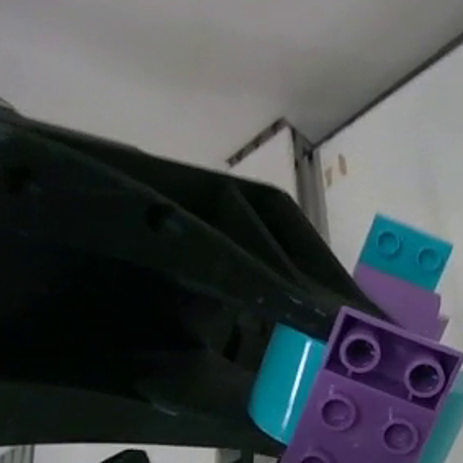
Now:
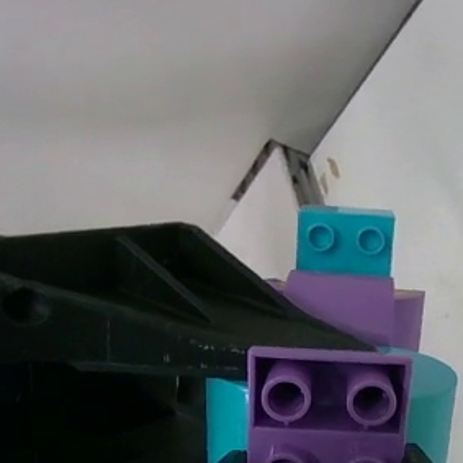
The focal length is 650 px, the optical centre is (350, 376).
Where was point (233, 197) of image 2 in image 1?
[228, 161]
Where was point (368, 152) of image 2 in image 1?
[380, 163]
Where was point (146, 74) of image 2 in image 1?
[184, 17]
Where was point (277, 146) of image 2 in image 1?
[286, 127]
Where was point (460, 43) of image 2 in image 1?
out of view
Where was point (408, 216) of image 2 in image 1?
hidden
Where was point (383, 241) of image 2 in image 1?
moved
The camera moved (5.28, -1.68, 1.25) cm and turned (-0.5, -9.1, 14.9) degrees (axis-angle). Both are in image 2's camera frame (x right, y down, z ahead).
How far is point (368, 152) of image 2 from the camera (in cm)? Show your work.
Same point in image 1: (380, 163)
Lens distortion: small
Without the rotation = (380, 163) rotated by (0.5, 9.1, -14.9) degrees = (426, 140)
Parallax in x = 426 - 368 = 58 px
Pixels from centre = 426 - 350 = 76 px
Depth = (focal length * move right - pixels from centre * move ahead) / parallax = (650 * 5.28 - 76 * 1.25) / 58 = (3432 - 95) / 58 = 3337 / 58 = 57.5 cm
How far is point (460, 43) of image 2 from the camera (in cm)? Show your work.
Same point in image 1: out of view, so can't triangulate
Estimated depth ~ 50.6 cm
